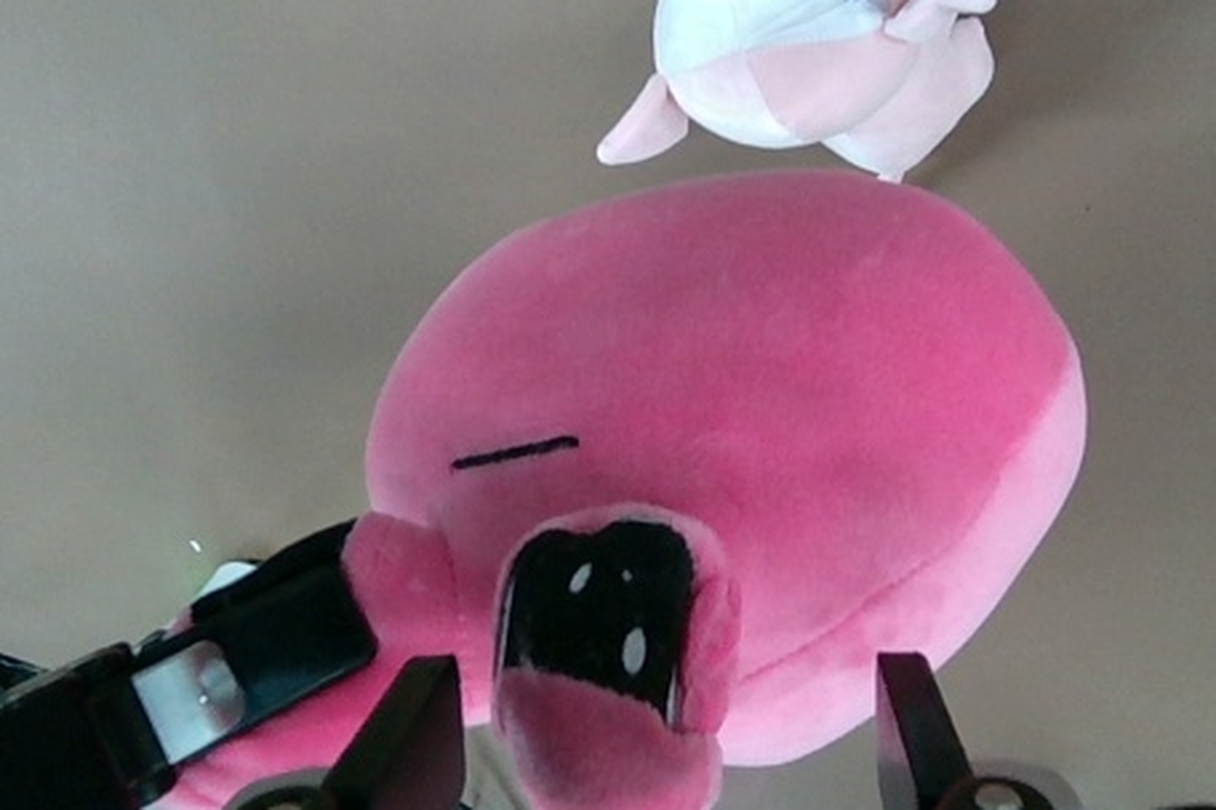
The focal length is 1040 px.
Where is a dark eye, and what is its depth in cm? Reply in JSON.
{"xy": [601, 630], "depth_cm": 16.2}
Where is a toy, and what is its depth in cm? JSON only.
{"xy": [809, 369], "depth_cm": 18.8}
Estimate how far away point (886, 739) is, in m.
0.142
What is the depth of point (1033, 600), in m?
0.628
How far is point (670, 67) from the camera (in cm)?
39.9
